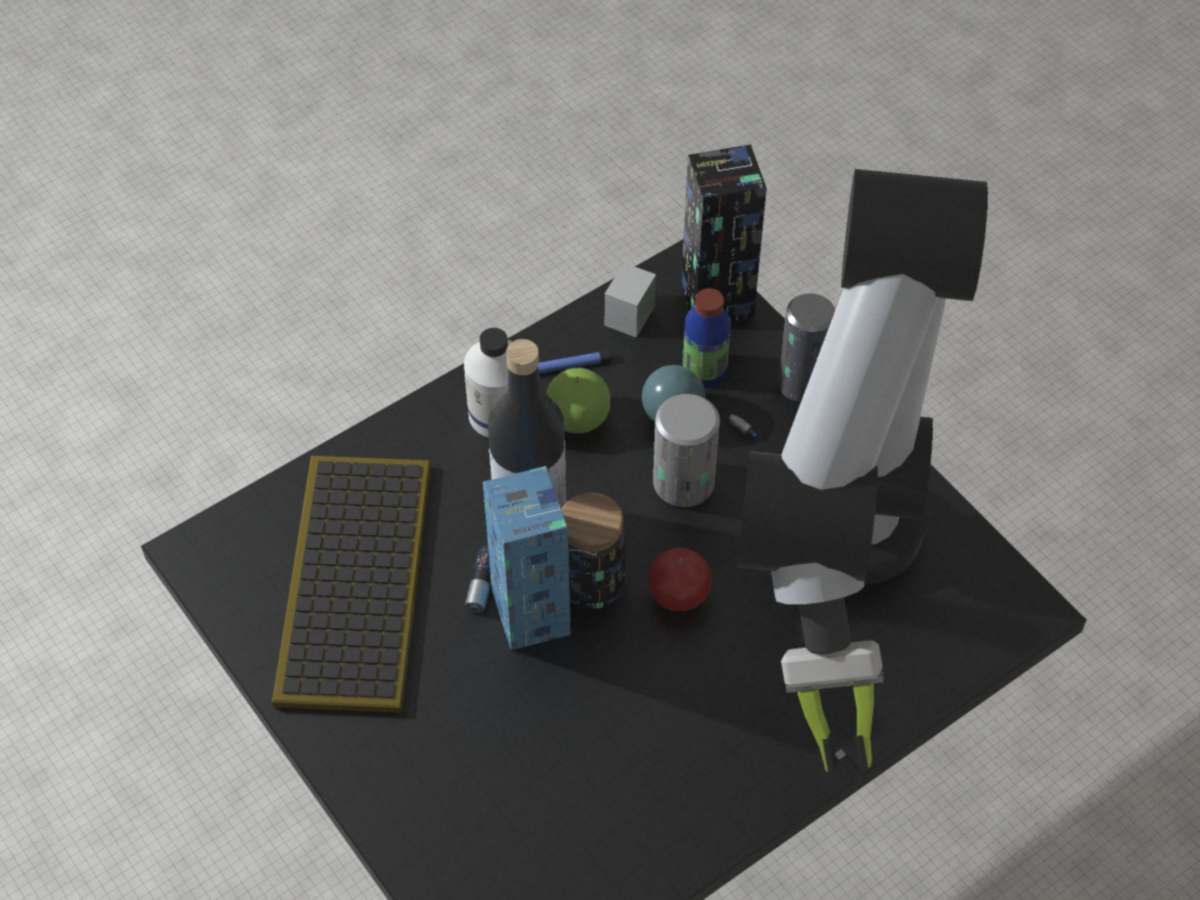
Is the marker near column 575, row 362 nearer than 150 cm to the camera or not?
A) Yes B) No
Answer: B) No
How far are the box near column 528, row 557 and the bottle near column 707, row 338 from each other?
A) 39 cm B) 19 cm
Answer: A) 39 cm
How far away from the viewer does the box near column 528, row 557 sit?
A) 112 cm B) 195 cm C) 65 cm D) 339 cm
Answer: B) 195 cm
The spot at column 69, row 555 or the bottle near column 707, row 338, which one's closer?
A) the spot at column 69, row 555 B) the bottle near column 707, row 338
Answer: B) the bottle near column 707, row 338
Hey, which is nearer the camera, the spot at column 467, row 294 or the battery near column 479, row 582?
A) the spot at column 467, row 294 B) the battery near column 479, row 582
Answer: B) the battery near column 479, row 582
I want the one farther from the camera, the spot at column 151, row 7 or the spot at column 700, row 381.
A) the spot at column 700, row 381 B) the spot at column 151, row 7
Answer: B) the spot at column 151, row 7
Am I right that the spot at column 515, row 847 is closer to the camera than the spot at column 768, row 283, or not?
A) No B) Yes
Answer: B) Yes
Under 300 cm from the camera, the spot at column 291, row 683?
A) No B) Yes
Answer: B) Yes
